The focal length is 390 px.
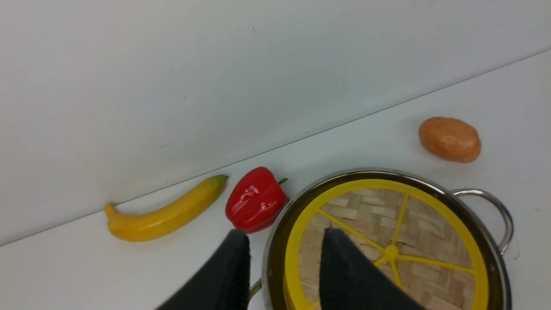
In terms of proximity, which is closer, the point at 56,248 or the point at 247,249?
the point at 247,249

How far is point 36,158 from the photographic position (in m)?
0.48

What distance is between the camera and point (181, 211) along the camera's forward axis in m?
0.56

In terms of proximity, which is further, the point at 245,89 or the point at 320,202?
the point at 245,89

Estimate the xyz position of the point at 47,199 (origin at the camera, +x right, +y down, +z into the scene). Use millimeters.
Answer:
(-322, 55, 547)

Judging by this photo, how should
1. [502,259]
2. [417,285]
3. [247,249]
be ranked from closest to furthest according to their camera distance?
1. [247,249]
2. [417,285]
3. [502,259]

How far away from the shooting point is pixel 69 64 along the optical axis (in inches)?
15.95

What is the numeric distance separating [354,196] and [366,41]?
21.9cm

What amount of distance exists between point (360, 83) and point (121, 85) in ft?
1.15

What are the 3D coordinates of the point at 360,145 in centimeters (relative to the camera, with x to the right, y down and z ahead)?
(14.0, -2.4, 65.6)

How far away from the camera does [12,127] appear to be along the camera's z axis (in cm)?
43.8

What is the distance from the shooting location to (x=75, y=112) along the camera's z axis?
45.4 cm

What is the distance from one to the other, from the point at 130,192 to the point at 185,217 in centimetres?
11.0

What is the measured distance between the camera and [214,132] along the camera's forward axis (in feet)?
1.87

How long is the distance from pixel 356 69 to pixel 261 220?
0.26 metres

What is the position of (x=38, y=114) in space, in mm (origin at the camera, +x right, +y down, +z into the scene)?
(-268, -51, 437)

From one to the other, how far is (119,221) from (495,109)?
2.139ft

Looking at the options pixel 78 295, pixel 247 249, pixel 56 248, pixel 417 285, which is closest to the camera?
pixel 247 249

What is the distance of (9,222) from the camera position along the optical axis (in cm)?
55.4

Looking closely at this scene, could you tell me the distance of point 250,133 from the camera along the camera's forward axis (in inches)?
23.79

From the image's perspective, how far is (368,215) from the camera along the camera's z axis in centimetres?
46.1

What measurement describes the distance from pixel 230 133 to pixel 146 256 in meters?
0.21
